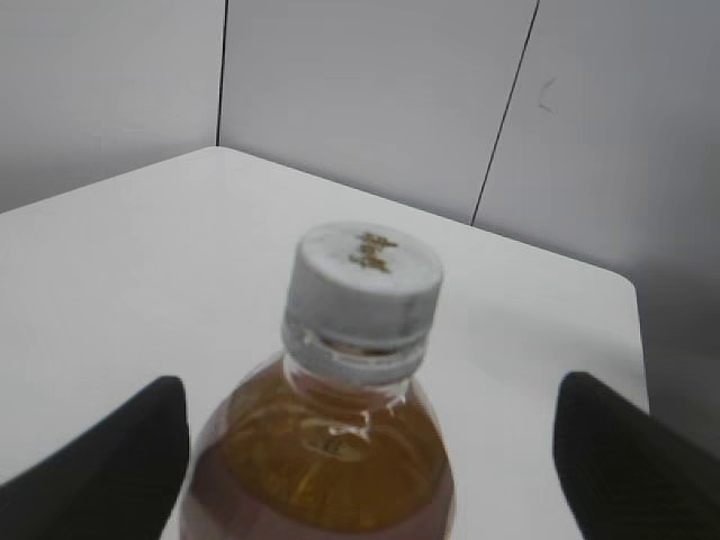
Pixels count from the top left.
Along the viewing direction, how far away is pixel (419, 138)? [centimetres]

roughly 68.5 centimetres

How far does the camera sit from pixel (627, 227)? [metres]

roughly 0.624 metres

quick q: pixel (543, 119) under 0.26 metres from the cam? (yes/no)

no

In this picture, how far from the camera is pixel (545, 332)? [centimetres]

roughly 50.0 centimetres

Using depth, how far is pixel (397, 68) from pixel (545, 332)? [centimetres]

roughly 35.7 centimetres

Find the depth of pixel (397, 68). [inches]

roughly 26.1 inches

